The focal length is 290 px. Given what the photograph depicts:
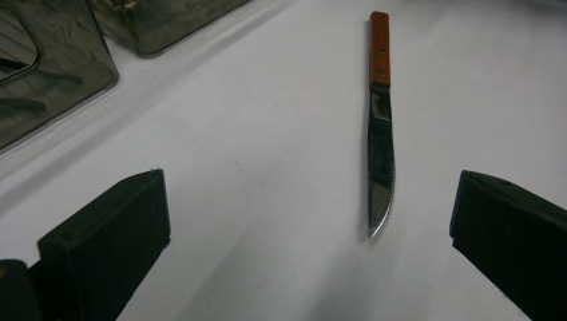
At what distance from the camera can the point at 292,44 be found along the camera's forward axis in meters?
0.220

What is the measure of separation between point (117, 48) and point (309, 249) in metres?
0.186

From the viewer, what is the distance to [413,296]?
0.117m

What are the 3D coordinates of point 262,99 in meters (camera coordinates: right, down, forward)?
(-0.012, -0.037, 0.180)

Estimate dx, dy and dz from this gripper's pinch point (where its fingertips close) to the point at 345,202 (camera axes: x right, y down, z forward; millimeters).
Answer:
(20, 14, 29)

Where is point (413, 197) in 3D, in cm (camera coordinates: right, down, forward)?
(6.7, 1.9, 14.6)

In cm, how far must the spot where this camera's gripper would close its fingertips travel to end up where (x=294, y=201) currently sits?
3.0

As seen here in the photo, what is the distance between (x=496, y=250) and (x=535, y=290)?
10 millimetres

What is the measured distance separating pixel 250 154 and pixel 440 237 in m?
0.101

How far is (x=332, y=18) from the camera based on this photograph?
25.2cm

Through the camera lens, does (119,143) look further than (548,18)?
No

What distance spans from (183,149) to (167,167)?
0.013m

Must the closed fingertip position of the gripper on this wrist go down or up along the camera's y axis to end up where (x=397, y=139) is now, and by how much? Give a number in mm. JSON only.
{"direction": "up", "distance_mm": 18}

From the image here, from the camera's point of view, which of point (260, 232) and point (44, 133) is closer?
point (260, 232)

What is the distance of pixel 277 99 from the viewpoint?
7.14 inches

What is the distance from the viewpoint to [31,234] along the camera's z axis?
0.119 m

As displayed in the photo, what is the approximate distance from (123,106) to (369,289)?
16.1 centimetres

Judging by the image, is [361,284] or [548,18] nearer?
[361,284]

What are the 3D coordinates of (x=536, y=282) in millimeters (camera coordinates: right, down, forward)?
(54, 26, 61)

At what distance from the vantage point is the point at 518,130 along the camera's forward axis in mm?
185

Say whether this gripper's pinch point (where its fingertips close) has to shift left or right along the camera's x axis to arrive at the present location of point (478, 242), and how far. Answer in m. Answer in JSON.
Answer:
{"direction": "right", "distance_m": 0.041}

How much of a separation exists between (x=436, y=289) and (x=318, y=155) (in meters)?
0.081

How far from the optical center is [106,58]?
0.542 ft

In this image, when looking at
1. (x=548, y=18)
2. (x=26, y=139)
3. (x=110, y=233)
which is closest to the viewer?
(x=110, y=233)

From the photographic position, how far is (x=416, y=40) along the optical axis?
0.242 meters

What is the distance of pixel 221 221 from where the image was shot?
0.130m

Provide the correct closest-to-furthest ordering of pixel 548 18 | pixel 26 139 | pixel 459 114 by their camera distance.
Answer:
pixel 26 139
pixel 459 114
pixel 548 18
